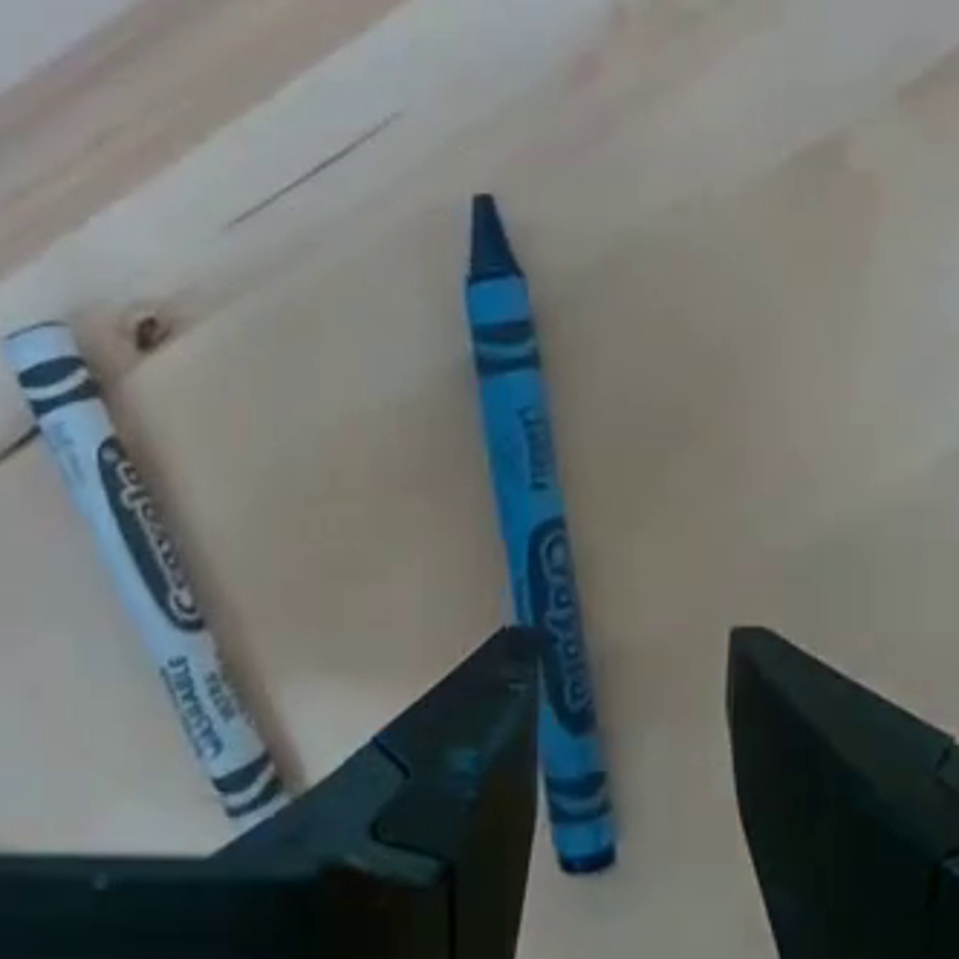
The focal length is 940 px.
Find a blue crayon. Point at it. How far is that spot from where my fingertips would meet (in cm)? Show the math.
Where the fingertips would meet: pixel (644, 676), depth ≈ 11.0 cm
Blue crayon: pixel (524, 460), depth ≈ 11.8 cm
Ahead = object depth - fingertip depth = 11.8 - 11.0 = 0.8 cm
Right of the fingertips ≈ -1.4 cm
Down from the fingertips ≈ -2.6 cm
Distance = √(ahead² + right² + down²) = √(0.8² + (-1.4)² + (-2.6)²) = 3.1 cm
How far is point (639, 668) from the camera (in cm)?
12.5
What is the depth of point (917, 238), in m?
0.116
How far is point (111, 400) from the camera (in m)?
0.126
